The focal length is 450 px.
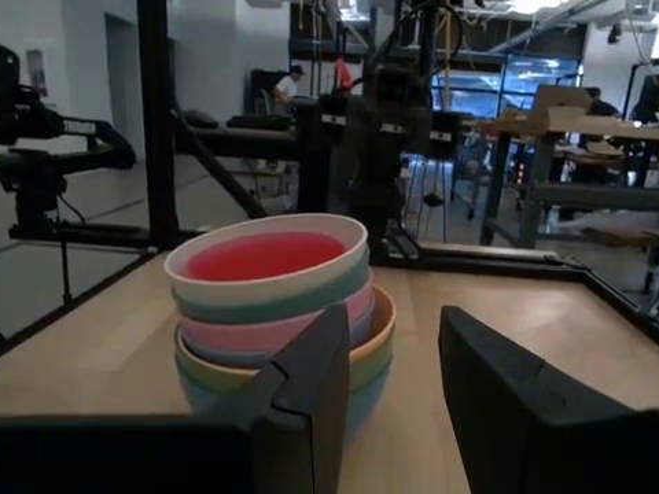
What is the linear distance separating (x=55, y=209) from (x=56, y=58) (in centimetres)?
511.0

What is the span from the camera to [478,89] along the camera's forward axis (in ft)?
18.044

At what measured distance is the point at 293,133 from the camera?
112.7 centimetres

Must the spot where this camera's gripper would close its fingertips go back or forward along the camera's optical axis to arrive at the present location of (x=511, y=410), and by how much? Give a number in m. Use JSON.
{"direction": "back", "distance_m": 0.046}

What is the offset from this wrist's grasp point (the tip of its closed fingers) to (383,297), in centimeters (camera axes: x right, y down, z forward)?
(3.1, 2.2, 25.8)

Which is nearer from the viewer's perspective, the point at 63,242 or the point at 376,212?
the point at 376,212

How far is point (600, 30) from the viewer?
532.1cm

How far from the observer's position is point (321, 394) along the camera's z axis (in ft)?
0.224

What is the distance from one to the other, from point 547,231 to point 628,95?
421.4 cm

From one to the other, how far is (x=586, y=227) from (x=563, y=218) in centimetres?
22.3

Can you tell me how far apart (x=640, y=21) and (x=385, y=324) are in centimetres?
685.2

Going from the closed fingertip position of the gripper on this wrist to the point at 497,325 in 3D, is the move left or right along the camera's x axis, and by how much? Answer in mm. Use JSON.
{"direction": "right", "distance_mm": 203}

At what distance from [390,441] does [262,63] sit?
5.905 m

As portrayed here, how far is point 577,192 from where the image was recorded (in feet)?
7.195

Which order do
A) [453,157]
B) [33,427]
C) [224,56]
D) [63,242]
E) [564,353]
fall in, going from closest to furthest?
[33,427]
[564,353]
[453,157]
[63,242]
[224,56]

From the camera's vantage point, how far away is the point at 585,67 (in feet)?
17.778

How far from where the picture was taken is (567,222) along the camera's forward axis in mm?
2678

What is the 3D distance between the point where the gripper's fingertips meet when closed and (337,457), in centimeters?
3.5

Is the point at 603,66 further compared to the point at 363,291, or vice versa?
the point at 603,66

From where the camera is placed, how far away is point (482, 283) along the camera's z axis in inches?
28.07

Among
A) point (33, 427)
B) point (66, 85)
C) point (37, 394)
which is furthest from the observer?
point (66, 85)

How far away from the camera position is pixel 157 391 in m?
0.405

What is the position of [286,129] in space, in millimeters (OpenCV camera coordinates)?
(-114, -312, 1188)

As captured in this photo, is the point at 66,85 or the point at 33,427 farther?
the point at 66,85

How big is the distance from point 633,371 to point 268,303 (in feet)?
1.425

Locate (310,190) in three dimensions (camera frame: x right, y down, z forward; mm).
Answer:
(-46, -145, 1137)

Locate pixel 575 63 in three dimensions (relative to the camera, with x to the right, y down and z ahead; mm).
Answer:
(3115, -2317, 5474)
